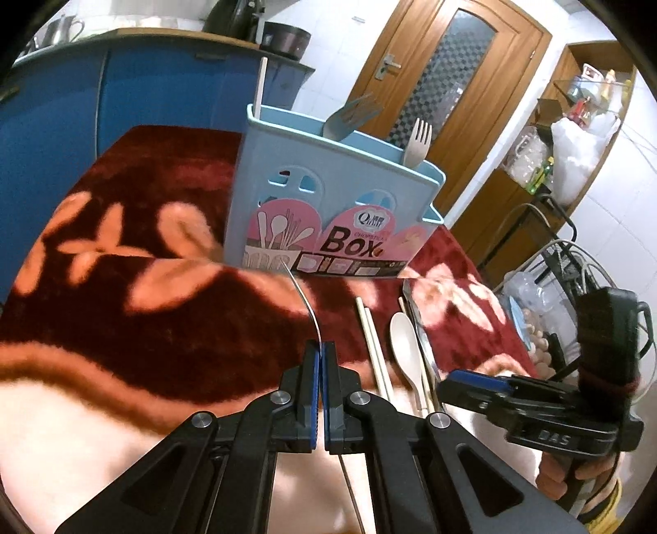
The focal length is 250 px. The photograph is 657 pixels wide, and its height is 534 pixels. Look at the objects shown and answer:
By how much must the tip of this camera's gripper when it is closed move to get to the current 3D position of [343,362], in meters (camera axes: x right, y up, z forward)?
(0.014, -0.020, 0.033)

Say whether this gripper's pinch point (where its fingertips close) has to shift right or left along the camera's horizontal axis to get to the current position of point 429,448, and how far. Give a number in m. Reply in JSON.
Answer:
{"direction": "right", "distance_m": 0.032}

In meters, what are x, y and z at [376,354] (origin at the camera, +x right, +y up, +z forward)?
(0.038, -0.052, 0.173)

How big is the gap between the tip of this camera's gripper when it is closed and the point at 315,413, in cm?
5.7

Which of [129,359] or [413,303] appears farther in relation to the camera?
[413,303]

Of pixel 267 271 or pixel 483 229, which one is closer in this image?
pixel 267 271

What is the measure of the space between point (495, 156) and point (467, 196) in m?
0.321

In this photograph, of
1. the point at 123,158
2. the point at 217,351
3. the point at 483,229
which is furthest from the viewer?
the point at 483,229

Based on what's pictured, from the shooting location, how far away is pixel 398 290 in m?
0.241

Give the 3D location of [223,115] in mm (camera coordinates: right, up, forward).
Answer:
(-369, 618, 747)

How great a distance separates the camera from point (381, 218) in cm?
18.1

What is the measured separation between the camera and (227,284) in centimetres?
16.9

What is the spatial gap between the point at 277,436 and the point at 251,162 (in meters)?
0.136

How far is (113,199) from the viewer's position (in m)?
0.174

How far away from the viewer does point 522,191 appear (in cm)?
78.2

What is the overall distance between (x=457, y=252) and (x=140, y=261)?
411 millimetres

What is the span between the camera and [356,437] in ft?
0.212

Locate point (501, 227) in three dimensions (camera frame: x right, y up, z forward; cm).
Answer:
(50.8, 15.3, 57.7)

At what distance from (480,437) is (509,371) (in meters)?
0.115

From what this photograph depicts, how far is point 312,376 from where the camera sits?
9.0cm

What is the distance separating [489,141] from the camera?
1.060 m

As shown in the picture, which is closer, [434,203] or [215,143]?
[215,143]

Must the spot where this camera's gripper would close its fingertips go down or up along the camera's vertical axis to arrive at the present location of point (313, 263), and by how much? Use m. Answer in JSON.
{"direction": "up", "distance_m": 0.049}

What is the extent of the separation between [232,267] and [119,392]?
122mm

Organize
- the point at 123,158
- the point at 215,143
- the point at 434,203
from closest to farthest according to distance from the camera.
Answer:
the point at 123,158 < the point at 215,143 < the point at 434,203

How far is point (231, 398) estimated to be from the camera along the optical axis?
4.77 inches

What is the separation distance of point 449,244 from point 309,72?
1.375 metres
